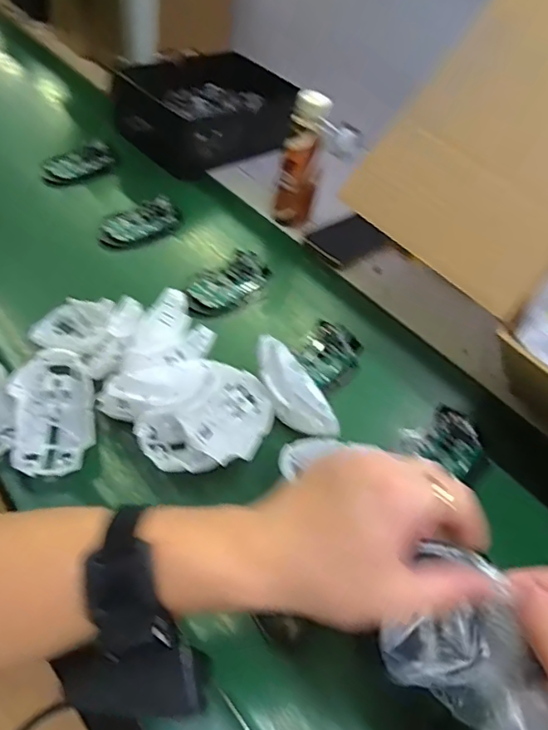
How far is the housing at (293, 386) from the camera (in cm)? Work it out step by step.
Edge pixels: (260, 336), (336, 437)
Actual span ≈ 11.7 cm
Apparent span = sqrt((336 - 260)^2 + (437 - 336)^2) = 126 px
Focal length ≈ 540 px
Distance from the camera = focal length * actual span / apparent span = 540 * 11.7 / 126 = 50.1 cm
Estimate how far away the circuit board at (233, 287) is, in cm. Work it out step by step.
Edge pixels: (189, 310), (264, 262)
Actual span ≈ 10.5 cm
Apparent span = sqrt((264 - 189)^2 + (310 - 262)^2) = 89 px
Distance from the camera = focal length * actual span / apparent span = 540 * 10.5 / 89 = 63.7 cm
